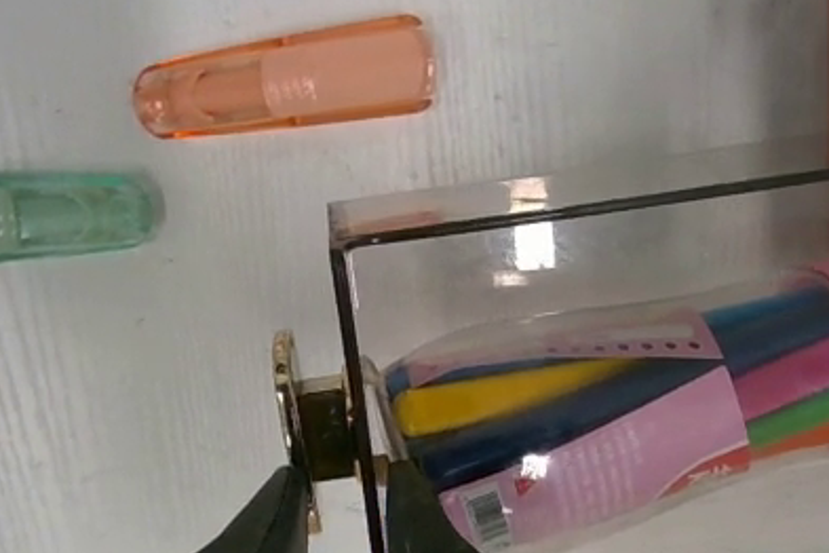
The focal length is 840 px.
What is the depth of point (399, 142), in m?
0.253
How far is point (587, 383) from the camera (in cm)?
16.1
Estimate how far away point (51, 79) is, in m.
0.238
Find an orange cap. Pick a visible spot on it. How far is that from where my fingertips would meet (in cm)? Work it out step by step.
Where the fingertips would meet: pixel (350, 485), depth ~ 14.9 cm
Orange cap: pixel (359, 70), depth ~ 23.4 cm
Ahead = object depth - fingertip depth = 23.4 - 14.9 = 8.5 cm
Right of the fingertips ~ 0.0 cm
Down from the fingertips ~ -10.5 cm
Total distance = sqrt(ahead**2 + right**2 + down**2) = sqrt(8.5**2 + 0.0**2 + (-10.5)**2) = 13.5 cm
